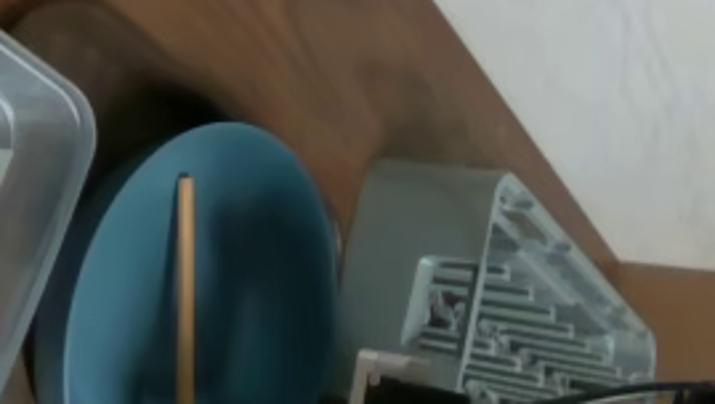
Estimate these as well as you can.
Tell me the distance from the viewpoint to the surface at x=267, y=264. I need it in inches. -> About 20.0 in.
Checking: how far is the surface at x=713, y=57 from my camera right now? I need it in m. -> About 0.701 m.
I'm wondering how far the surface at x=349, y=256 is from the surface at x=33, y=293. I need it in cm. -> About 35.4 cm.
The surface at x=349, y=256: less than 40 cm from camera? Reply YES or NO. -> NO.
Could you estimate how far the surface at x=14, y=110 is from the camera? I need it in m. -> About 0.286 m.
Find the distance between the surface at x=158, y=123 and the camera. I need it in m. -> About 0.445 m.
